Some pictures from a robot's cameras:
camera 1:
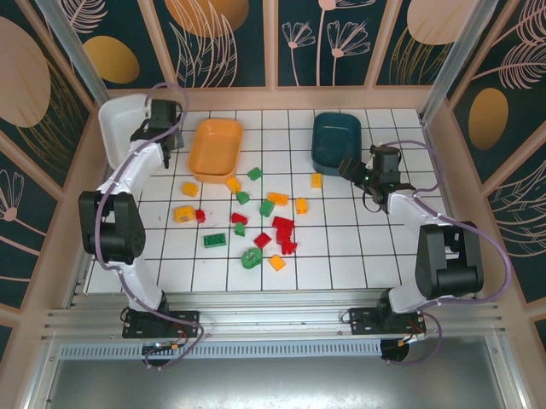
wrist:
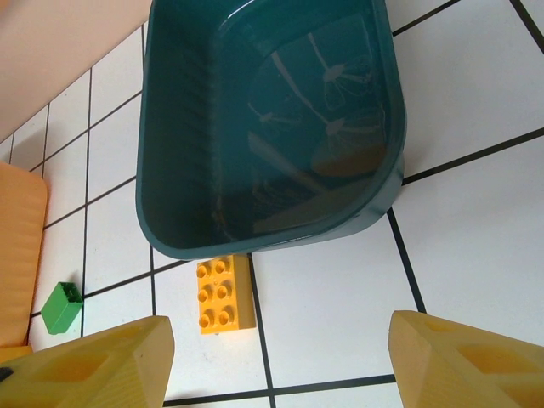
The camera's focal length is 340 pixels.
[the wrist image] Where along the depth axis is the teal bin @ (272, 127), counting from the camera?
9.9 inches
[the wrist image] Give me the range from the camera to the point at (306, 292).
8.2 inches
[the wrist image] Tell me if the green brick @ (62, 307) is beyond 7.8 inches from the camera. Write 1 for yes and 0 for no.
1
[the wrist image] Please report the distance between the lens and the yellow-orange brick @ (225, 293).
8.4 inches
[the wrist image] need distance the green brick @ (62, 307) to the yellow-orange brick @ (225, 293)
8.0 inches
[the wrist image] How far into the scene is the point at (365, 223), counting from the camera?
7.4 inches
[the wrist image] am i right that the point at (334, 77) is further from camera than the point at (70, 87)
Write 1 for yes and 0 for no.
0
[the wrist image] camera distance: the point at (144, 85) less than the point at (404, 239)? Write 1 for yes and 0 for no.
0
